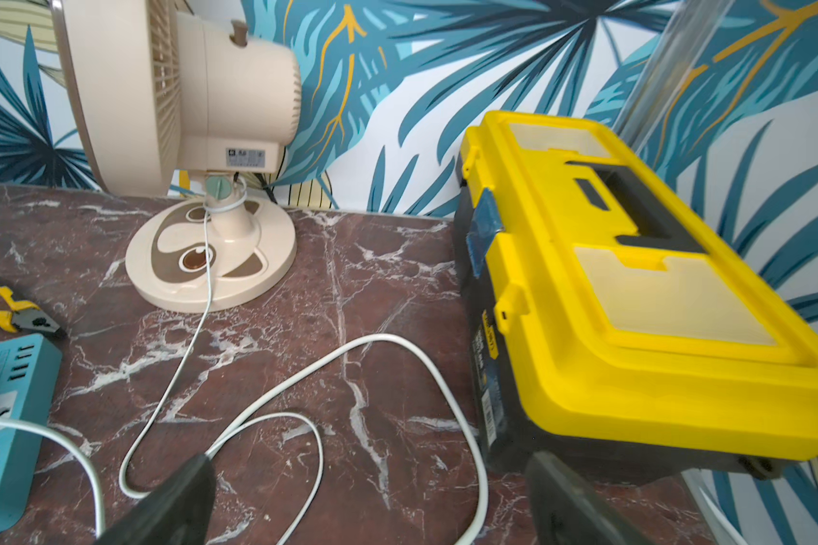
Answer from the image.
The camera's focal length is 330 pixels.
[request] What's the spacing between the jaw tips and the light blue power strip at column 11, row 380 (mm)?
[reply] Approximately 383 mm.
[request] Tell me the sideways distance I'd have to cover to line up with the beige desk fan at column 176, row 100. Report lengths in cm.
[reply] Should be 16.7 cm left.
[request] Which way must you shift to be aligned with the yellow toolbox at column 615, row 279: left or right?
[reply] My answer: right.
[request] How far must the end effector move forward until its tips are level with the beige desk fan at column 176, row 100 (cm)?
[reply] Around 24.7 cm to go.
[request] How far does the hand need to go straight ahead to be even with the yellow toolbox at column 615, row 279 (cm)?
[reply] 12.7 cm from the fingertips.
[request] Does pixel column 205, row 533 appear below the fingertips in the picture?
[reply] Yes.
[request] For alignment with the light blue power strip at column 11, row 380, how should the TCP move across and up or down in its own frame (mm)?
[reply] Move the gripper 327 mm left and 116 mm down.
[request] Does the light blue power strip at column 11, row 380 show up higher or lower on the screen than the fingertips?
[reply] The light blue power strip at column 11, row 380 is higher in the picture.
